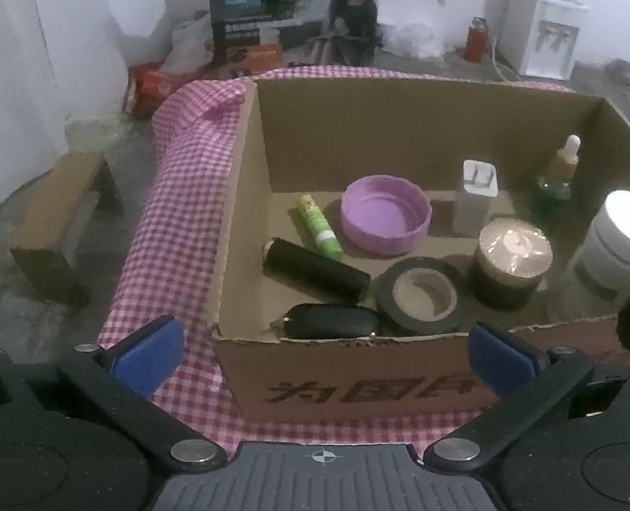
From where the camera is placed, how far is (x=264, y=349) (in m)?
0.17

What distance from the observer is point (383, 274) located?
30.8 cm

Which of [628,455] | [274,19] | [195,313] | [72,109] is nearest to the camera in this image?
[628,455]

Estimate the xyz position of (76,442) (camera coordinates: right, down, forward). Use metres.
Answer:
(-0.038, 0.031, 0.060)

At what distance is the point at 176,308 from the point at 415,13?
5.326 feet

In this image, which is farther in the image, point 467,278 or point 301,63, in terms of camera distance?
point 301,63

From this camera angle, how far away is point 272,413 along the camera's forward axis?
0.23 metres

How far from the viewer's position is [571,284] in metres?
0.26

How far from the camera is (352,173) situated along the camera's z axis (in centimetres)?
36.8

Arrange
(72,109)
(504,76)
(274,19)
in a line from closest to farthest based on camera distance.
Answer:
(274,19), (72,109), (504,76)

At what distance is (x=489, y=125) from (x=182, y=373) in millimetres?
296

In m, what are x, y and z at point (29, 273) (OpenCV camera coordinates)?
(-0.560, 0.047, 0.747)

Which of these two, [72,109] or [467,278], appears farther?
[72,109]

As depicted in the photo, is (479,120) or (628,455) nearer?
(628,455)

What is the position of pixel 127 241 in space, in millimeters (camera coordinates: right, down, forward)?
(-416, -25, 929)

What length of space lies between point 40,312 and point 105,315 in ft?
0.52

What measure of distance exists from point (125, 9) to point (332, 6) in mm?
650

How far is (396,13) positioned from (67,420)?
5.815 ft

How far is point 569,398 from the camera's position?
0.248 feet

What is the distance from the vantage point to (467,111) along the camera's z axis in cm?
32.5

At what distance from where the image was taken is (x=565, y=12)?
125.1 centimetres

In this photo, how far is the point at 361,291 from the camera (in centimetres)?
30.1

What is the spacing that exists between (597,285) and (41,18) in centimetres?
143.7
